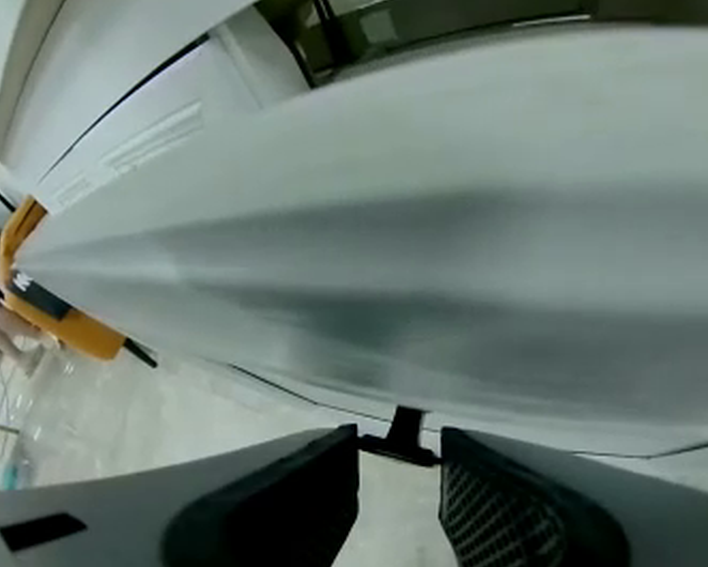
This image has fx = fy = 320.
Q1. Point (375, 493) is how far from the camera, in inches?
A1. 22.4 inches

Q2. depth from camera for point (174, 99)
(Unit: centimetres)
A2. 21.2 centimetres

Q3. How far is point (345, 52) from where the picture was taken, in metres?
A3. 0.619 metres

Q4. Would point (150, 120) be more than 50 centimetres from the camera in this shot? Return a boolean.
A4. false

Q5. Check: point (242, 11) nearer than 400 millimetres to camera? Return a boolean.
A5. true

